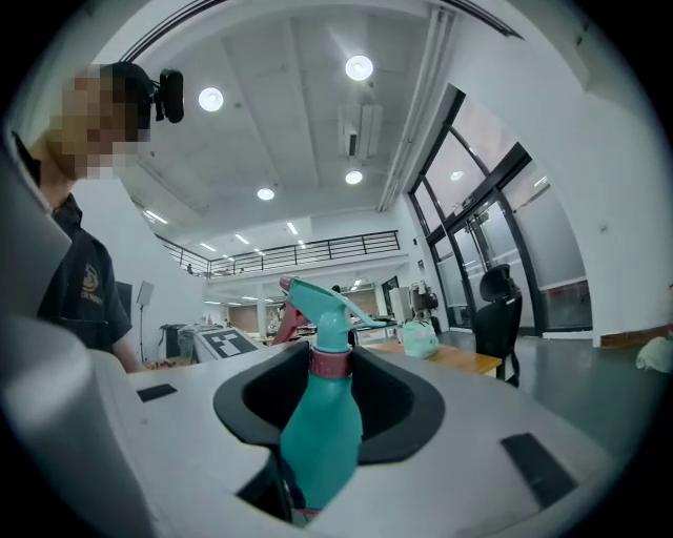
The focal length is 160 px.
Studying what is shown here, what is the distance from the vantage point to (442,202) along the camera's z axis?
3100mm

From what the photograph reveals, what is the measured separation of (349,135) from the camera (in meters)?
2.881

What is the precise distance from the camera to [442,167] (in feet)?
9.194

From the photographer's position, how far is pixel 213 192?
3522mm

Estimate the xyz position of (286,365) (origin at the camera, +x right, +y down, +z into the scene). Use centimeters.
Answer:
(-2.6, 5.5, 8.0)

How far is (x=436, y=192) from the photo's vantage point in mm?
3201

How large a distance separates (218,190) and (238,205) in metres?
0.740

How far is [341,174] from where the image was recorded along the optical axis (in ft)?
13.131

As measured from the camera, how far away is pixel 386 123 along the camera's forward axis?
278.0 centimetres

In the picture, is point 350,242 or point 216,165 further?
point 350,242

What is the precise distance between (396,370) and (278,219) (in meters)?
4.841

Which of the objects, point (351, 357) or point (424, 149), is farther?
point (424, 149)

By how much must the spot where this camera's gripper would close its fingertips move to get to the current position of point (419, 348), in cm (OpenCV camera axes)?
(54.2, 44.9, 74.7)

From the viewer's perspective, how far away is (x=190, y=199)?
3419 millimetres

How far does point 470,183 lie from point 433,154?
4.188 ft

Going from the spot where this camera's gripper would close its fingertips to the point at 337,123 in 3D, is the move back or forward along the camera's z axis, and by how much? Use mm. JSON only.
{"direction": "forward", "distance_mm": 2605}

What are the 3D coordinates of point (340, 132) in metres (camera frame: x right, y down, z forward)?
(0.166, -3.020, 2.926)

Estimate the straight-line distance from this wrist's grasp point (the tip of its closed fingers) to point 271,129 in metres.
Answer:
4.021

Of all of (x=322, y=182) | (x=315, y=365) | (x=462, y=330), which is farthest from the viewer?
(x=322, y=182)

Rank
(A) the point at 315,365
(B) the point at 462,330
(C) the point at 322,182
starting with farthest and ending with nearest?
(C) the point at 322,182, (B) the point at 462,330, (A) the point at 315,365

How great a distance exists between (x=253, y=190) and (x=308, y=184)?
5.000 ft

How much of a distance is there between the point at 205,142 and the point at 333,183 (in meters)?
3.369

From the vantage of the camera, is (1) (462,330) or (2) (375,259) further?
(2) (375,259)

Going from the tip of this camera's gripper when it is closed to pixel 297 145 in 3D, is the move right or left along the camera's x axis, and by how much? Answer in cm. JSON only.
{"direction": "left", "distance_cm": 79.8}

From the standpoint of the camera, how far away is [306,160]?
11.183 feet

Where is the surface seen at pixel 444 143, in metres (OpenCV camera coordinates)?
(2.410, -2.691, 2.483)

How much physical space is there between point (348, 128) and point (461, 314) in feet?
15.825
